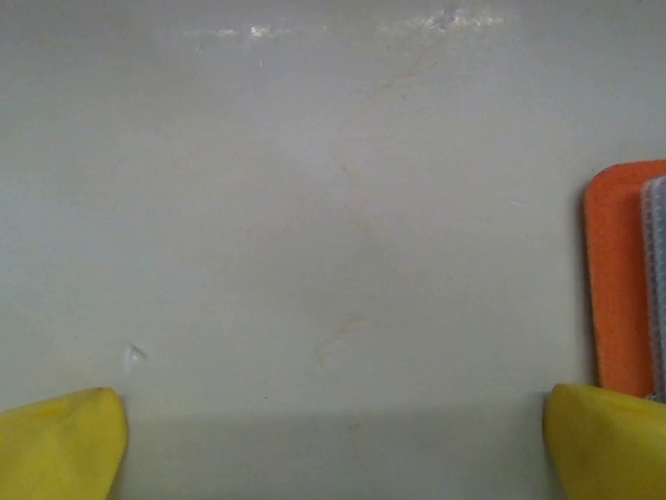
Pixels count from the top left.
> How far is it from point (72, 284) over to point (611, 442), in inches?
4.2
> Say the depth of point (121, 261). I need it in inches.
3.7
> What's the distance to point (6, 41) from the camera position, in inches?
3.7
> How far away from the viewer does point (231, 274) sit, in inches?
3.7
